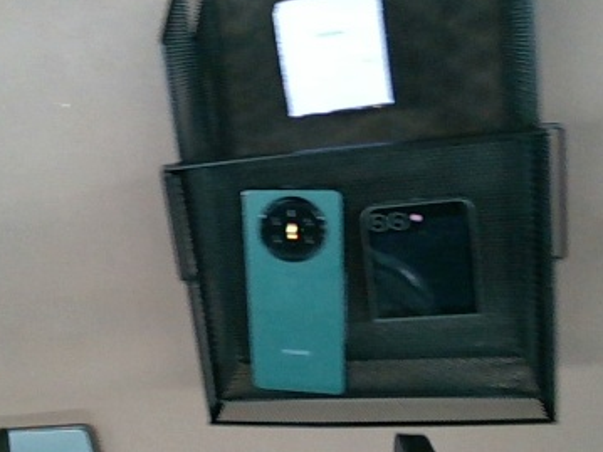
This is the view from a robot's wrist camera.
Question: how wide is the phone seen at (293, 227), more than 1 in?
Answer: yes

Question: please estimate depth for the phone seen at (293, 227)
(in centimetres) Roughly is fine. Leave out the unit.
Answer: 45

